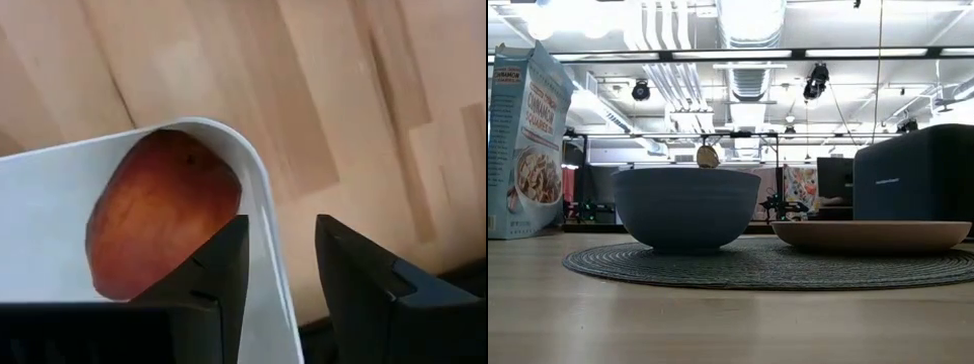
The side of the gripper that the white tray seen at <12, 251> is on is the left.
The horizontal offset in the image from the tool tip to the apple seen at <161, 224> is 2 inches to the left.
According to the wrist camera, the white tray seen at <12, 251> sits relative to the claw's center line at 2 inches down.
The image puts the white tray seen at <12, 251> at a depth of 8 inches.
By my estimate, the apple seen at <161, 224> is 6 inches from the camera.
